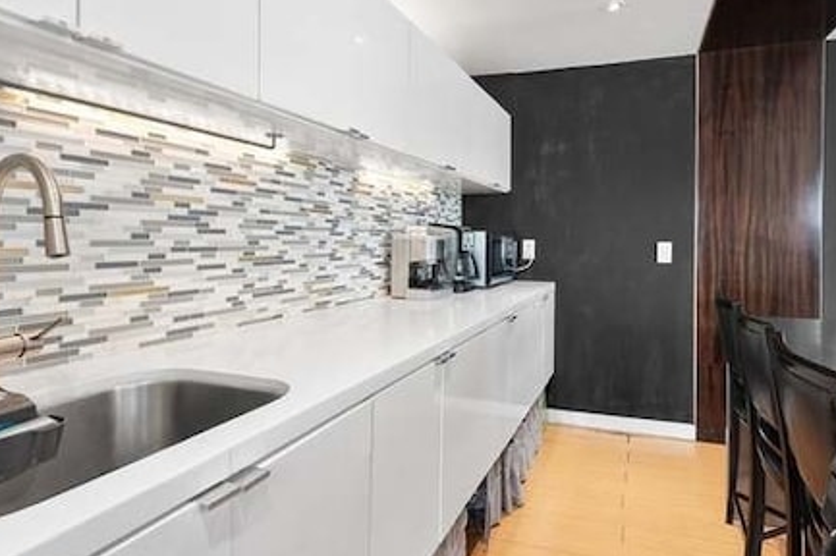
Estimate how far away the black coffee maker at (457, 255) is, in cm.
283.0
